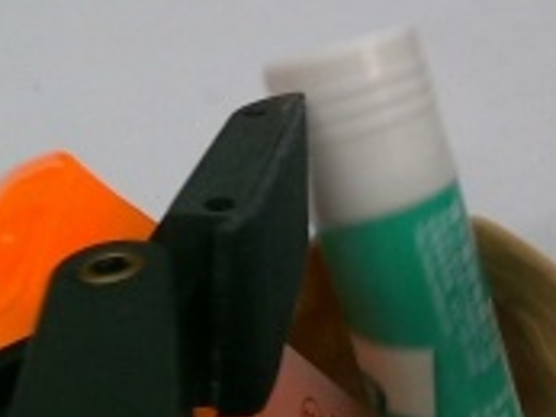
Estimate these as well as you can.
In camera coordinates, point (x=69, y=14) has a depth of 30.4cm.
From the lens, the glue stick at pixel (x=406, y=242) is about 9.6cm away.
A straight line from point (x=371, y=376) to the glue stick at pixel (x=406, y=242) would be 2.4cm long.
